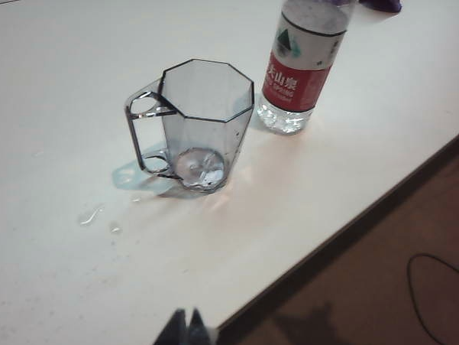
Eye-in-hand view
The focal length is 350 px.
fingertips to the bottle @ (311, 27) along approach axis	26.7 cm.
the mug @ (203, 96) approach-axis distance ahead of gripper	26.0 cm.
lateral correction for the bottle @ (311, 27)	Right.
